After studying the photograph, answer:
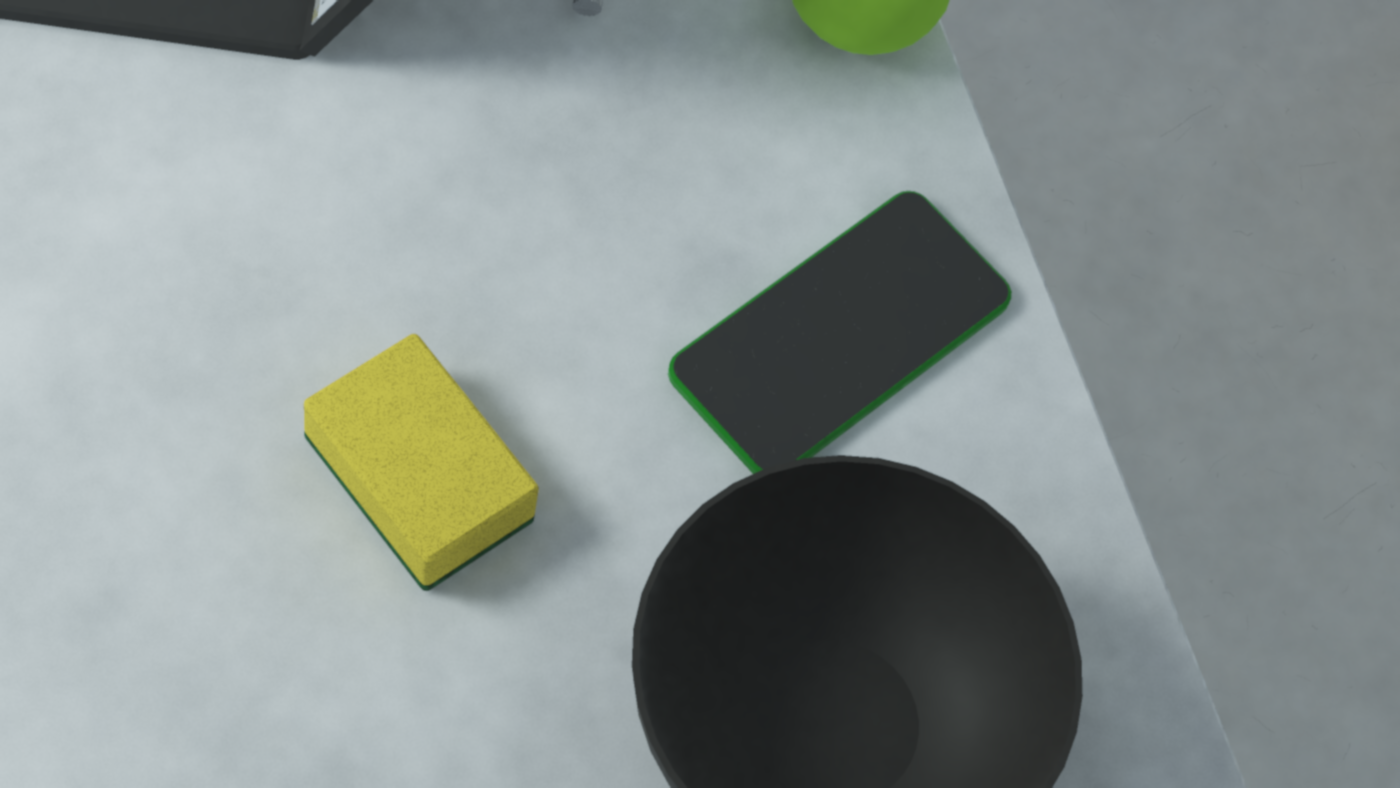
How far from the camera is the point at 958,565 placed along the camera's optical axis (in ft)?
4.316

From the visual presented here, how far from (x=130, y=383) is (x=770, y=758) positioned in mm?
331

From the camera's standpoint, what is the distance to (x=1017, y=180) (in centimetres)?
241.4

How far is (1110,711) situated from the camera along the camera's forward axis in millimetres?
1335

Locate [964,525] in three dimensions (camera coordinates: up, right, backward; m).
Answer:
(-0.057, 0.114, -1.303)

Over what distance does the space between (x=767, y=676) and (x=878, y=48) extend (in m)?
0.315

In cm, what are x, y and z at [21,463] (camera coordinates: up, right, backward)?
(-3.1, -29.8, -133.0)

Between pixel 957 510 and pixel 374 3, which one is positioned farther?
pixel 374 3

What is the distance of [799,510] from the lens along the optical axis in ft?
4.305

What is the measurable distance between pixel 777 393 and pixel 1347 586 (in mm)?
1030

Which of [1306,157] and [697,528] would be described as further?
[1306,157]

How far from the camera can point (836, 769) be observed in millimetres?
1305

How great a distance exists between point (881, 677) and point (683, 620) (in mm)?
95

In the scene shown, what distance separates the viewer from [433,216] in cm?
140.6

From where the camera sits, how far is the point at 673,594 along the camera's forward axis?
128.8 centimetres

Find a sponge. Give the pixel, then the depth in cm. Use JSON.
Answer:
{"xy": [420, 461], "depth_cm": 131.2}

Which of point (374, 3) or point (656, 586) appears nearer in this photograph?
point (656, 586)

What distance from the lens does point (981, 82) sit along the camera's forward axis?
96.50 inches
